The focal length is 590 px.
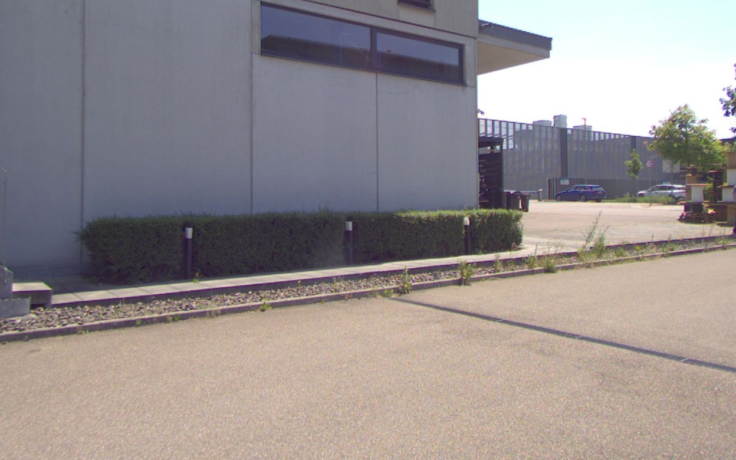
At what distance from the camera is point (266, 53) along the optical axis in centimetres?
1039

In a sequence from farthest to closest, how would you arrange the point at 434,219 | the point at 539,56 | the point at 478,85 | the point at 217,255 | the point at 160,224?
the point at 539,56 > the point at 478,85 > the point at 434,219 > the point at 217,255 > the point at 160,224

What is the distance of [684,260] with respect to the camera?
12.5 meters

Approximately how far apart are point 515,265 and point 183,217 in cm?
597

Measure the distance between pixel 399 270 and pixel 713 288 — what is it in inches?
177

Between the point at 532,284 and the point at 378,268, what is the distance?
2370 mm

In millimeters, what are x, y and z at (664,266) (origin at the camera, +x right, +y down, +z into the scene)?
(5440, 631, 11373)

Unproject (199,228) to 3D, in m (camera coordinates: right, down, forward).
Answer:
(-2.52, -0.02, 8.60)

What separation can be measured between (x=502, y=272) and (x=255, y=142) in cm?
483

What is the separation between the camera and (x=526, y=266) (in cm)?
1101

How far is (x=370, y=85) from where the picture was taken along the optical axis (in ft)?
39.0

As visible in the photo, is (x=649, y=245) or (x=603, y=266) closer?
(x=603, y=266)

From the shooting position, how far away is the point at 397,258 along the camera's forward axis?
1073 cm

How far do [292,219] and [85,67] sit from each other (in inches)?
155

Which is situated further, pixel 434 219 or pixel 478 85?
pixel 478 85

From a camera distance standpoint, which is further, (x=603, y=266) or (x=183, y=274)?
(x=603, y=266)

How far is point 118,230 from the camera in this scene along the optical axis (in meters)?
7.76

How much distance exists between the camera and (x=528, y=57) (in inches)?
634

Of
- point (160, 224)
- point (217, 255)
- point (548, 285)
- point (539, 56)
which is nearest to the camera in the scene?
point (160, 224)

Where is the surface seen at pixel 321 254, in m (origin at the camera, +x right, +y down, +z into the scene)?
(-0.79, 0.39, 9.88)

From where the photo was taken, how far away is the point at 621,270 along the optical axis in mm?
10839

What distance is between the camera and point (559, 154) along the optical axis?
247ft

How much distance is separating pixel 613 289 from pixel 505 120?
62743 mm
